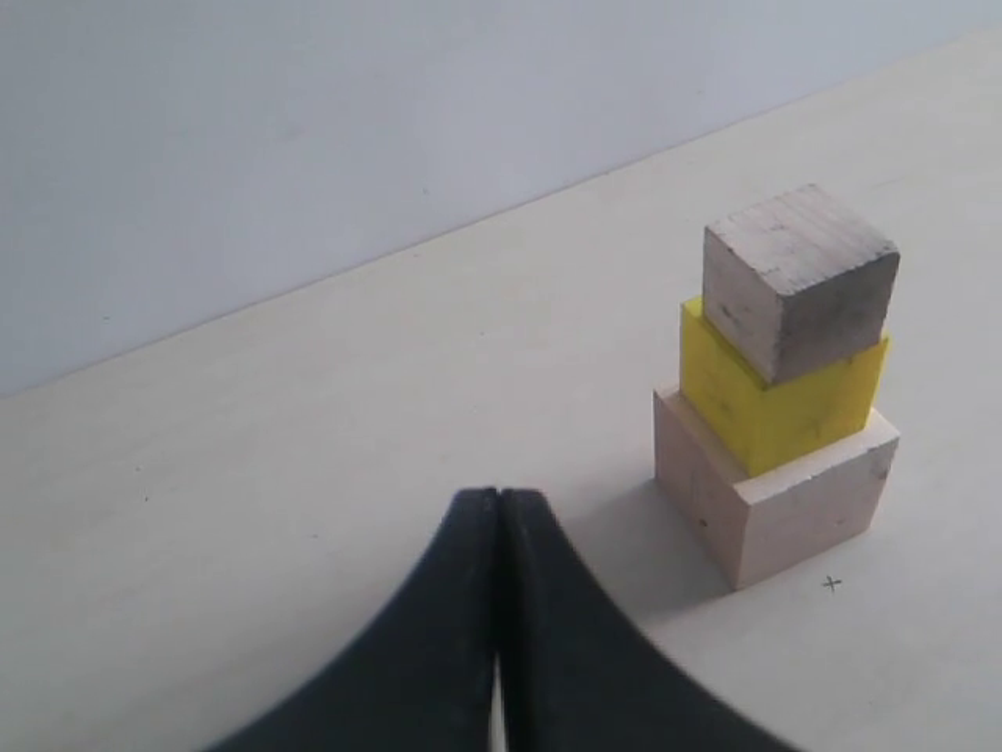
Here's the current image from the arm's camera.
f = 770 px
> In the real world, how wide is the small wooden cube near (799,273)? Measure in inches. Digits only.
2.9
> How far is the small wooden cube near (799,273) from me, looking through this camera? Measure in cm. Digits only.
27.7
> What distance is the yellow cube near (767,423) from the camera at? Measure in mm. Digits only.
323
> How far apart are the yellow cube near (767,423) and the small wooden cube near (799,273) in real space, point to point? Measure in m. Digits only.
0.074
